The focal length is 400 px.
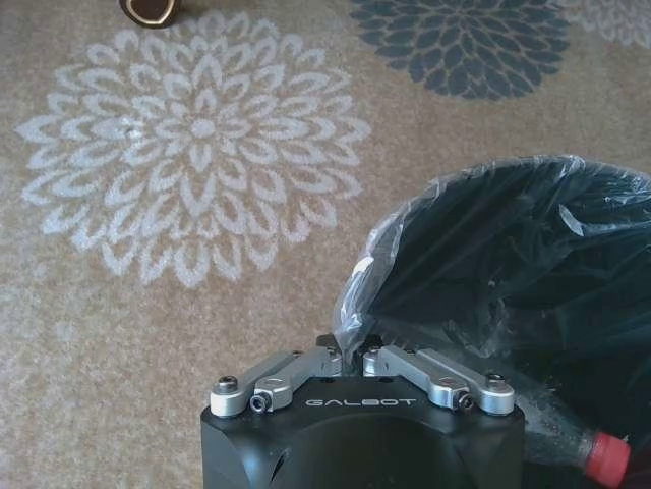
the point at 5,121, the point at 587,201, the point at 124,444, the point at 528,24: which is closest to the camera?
the point at 587,201

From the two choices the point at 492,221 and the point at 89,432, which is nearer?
the point at 492,221

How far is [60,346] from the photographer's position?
0.422m

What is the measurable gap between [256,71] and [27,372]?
18.55 inches

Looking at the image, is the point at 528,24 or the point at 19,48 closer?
the point at 19,48

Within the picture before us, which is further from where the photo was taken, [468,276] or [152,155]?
[152,155]

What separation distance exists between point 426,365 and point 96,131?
0.544 m

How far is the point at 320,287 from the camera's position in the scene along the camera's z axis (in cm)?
47.2

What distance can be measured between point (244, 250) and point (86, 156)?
0.792 feet

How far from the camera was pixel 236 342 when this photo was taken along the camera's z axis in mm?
440

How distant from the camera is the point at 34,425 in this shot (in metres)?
0.393

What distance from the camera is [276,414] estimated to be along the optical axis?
0.122 m

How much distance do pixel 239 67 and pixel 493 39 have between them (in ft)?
1.369

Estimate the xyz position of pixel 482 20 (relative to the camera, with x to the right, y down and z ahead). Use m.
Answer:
(0.261, -0.386, 0.669)

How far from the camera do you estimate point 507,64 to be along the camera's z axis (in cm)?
63.6

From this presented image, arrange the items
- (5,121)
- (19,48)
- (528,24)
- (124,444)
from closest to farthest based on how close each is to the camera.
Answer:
(124,444), (5,121), (19,48), (528,24)

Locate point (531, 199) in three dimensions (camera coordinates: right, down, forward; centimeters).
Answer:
(11.5, -2.9, 22.5)

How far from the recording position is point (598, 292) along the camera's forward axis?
25.3cm

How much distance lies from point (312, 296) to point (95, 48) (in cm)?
48.1

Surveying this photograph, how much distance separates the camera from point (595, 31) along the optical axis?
0.684 metres

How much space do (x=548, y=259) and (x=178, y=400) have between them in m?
0.368

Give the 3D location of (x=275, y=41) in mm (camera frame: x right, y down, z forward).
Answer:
(-80, -319, 609)

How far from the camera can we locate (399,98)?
0.590m
